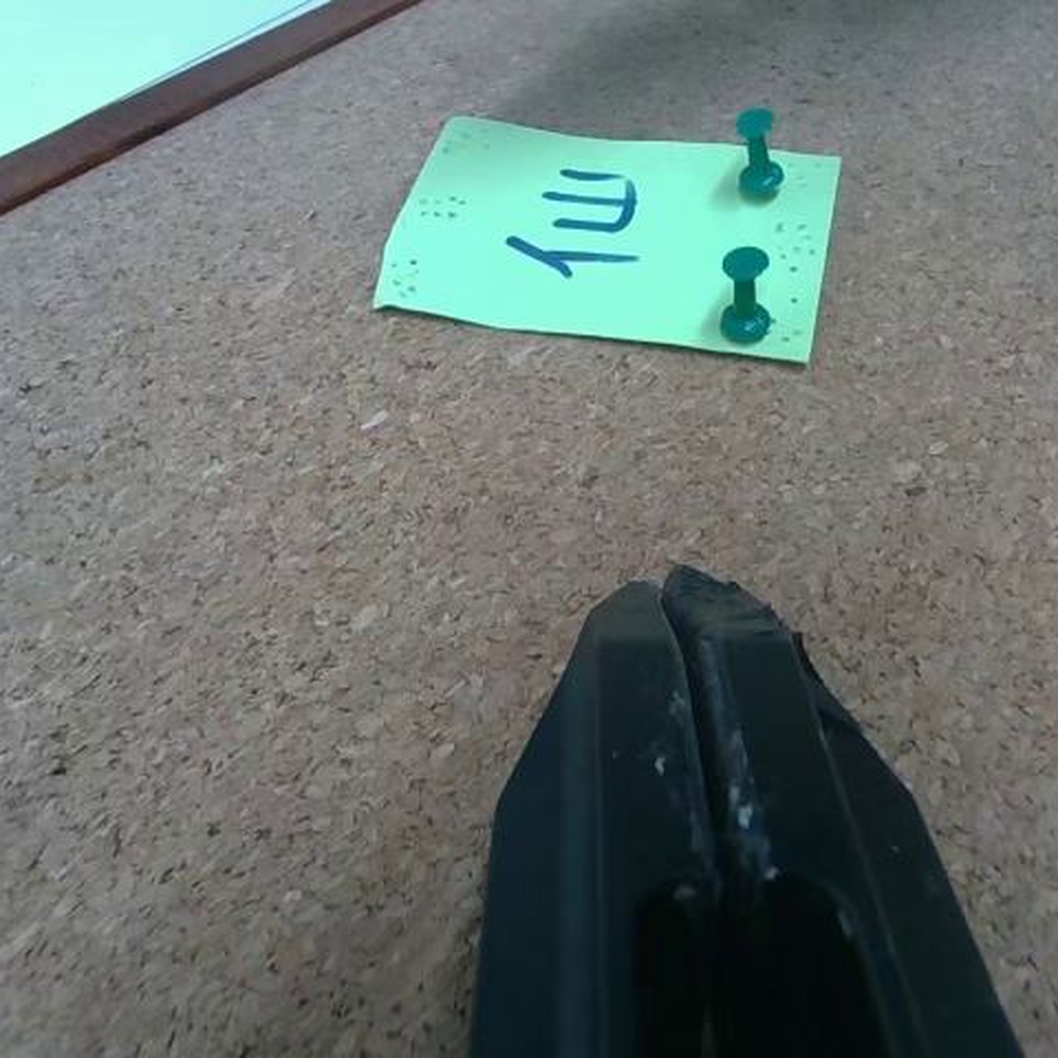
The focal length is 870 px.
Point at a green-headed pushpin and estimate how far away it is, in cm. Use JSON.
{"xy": [759, 181], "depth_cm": 16.5}
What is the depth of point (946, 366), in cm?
13.5
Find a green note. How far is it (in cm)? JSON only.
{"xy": [530, 230], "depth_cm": 16.2}
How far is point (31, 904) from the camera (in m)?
0.09
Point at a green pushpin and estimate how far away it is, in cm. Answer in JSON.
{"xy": [743, 318], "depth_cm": 13.9}
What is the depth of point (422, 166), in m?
0.18
